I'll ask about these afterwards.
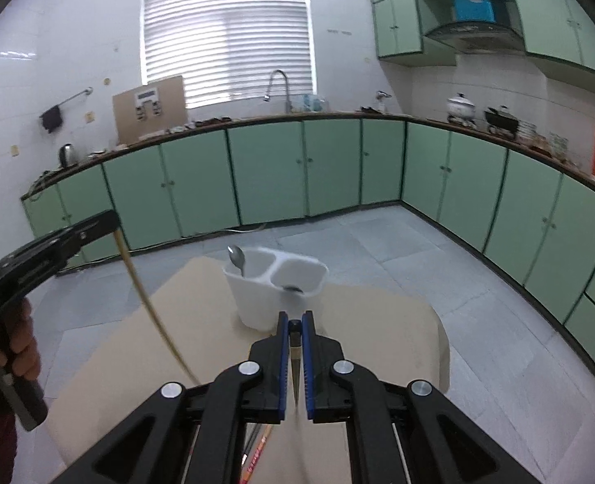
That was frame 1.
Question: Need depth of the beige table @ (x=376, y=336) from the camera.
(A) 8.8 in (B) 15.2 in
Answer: (B) 15.2 in

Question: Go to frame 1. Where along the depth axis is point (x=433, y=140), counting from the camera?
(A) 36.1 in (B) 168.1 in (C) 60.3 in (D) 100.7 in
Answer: (C) 60.3 in

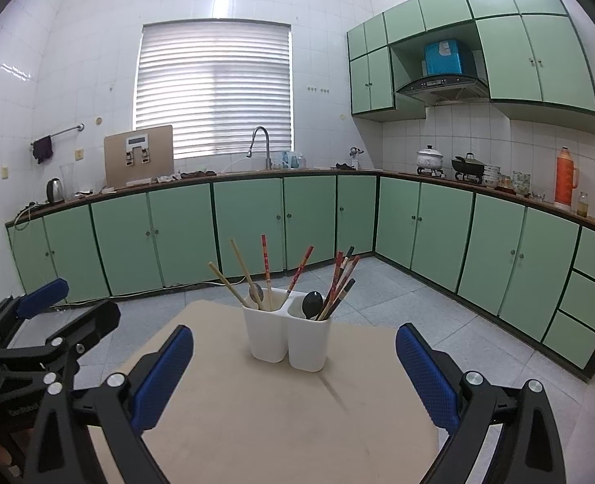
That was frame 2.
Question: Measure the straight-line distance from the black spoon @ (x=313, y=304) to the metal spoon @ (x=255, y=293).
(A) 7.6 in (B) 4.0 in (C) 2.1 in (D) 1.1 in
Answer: (B) 4.0 in

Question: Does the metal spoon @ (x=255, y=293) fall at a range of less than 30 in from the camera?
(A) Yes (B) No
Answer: (A) Yes

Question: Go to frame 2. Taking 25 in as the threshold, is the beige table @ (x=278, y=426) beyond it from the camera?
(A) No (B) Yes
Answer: (A) No

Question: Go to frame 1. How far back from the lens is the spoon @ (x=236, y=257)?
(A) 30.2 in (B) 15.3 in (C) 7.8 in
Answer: (B) 15.3 in

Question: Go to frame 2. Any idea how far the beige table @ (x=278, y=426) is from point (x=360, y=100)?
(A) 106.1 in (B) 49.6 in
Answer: (A) 106.1 in

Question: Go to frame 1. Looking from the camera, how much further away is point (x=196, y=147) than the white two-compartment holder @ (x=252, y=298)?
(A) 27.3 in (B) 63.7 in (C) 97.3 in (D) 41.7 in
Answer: (D) 41.7 in

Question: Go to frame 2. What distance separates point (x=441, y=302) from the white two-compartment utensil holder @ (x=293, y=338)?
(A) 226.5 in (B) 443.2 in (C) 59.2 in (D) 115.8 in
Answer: (C) 59.2 in

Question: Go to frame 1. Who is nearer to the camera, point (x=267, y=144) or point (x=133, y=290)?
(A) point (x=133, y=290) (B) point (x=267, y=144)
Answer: (A) point (x=133, y=290)

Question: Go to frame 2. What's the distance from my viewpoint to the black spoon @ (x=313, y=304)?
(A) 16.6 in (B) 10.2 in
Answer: (A) 16.6 in

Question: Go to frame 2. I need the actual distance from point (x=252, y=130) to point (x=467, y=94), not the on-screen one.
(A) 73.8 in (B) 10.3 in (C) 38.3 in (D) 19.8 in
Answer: (A) 73.8 in

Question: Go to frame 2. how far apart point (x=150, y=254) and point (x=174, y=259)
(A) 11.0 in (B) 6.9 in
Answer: (B) 6.9 in

